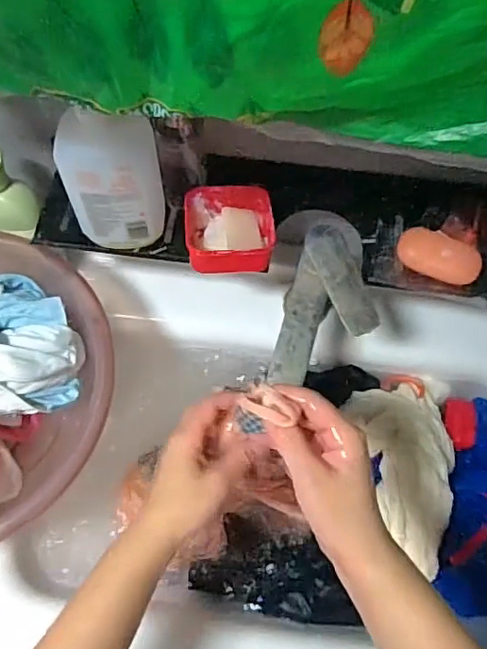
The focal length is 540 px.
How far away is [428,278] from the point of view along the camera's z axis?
557 mm

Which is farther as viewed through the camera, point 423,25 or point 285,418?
point 285,418

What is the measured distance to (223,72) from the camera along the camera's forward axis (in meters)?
0.27

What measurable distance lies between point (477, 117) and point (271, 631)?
1.727 feet

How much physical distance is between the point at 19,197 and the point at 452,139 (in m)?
0.47

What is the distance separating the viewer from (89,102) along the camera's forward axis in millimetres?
313

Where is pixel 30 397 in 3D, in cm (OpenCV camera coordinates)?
(-22.4, 7.6, 57.1)

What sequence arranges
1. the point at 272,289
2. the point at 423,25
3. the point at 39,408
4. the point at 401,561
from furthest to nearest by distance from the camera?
the point at 272,289, the point at 39,408, the point at 401,561, the point at 423,25

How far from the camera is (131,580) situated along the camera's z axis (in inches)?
15.27

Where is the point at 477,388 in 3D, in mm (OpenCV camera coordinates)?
(299, 81, 702)

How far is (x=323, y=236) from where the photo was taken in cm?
55.1

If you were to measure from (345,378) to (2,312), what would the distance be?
0.43 m

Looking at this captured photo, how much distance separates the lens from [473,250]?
0.56 metres

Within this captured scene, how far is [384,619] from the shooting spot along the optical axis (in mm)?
355

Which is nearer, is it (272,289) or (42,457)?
(42,457)

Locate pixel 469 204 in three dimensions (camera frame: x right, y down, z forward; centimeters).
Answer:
(23.4, -12.5, 56.5)

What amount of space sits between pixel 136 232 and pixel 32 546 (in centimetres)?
37.3

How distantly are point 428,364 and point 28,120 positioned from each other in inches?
23.04

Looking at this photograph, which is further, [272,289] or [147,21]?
[272,289]

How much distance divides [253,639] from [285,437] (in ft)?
1.04

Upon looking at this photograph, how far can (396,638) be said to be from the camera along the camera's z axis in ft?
1.16

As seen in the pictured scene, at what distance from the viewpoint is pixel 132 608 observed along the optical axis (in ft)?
1.27

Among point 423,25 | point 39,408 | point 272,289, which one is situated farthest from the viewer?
point 272,289
